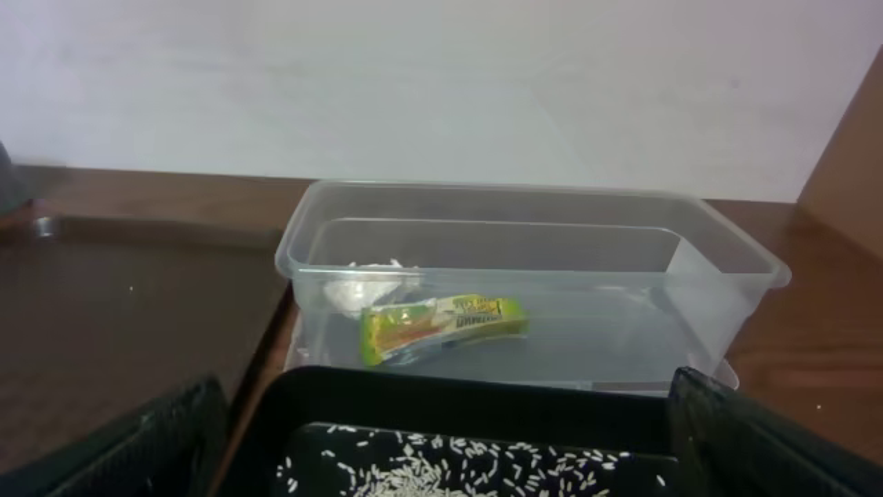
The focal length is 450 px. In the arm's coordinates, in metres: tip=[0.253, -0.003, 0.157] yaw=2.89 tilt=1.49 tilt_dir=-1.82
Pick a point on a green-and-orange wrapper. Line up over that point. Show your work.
Green-and-orange wrapper: pixel (442, 329)
Where the gripper would land: below the image
Offset right in the image ≈ 0.006 m
Offset up in the image ≈ 0.180 m
Image right, in the arm's axes = (cos(yaw), sin(yaw)) = (cos(2.89), sin(2.89)) = (-0.969, 0.249)
Image up, in the arm's axes = (-sin(yaw), cos(yaw)) = (-0.249, -0.969)
Move = offset right * image right + offset up * image up = 0.006 * (-0.969, 0.249) + 0.180 * (-0.249, -0.969) = (-0.051, -0.173) m
New position = tip + move = (0.253, -0.003) + (-0.051, -0.173) = (0.202, -0.176) m
Length of the move = sqrt((-0.051)^2 + (-0.173)^2) = 0.180 m
Lined up before moving (within 0.02 m)? 0.180 >= 0.02, so no
